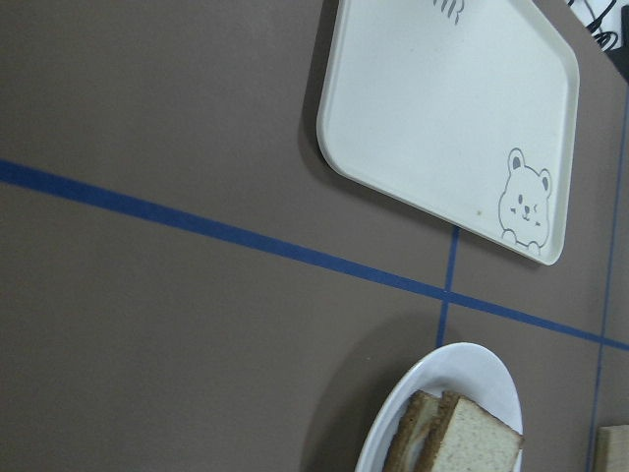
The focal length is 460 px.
Q: Need the camera-distance difference: the spot at (298, 80) minus the spot at (3, 333).
A: The gap is 4.2 in.
Q: between the spot at (221, 87) and the spot at (460, 69) which is further from camera
A: The spot at (460, 69) is the farther one.
Q: Guess how far the spot at (145, 72) is from the lens.
A: The spot at (145, 72) sits about 9.6 in away.
Q: What is the depth value of the spot at (201, 299)?
A: Estimated at 10.4 in.
Q: Estimate depth: the spot at (94, 95).
A: I'd say 9.0 in.
Q: The spot at (460, 69) and the spot at (3, 333): distance?
A: About 16.1 in.
